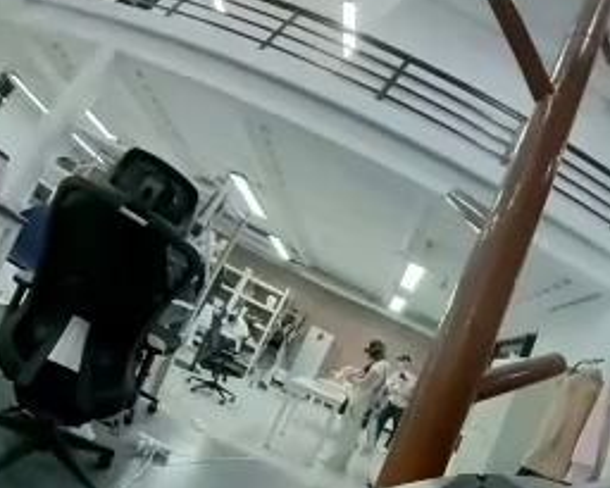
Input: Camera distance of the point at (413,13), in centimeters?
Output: 373.0 cm
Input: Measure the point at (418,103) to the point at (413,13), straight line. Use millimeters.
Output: 1361 mm
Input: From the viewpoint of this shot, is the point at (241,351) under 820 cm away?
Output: Yes
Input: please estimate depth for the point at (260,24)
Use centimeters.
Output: 372.2 cm
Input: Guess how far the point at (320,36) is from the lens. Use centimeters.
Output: 356.4 cm
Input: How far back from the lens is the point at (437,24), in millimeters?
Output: 3634 mm
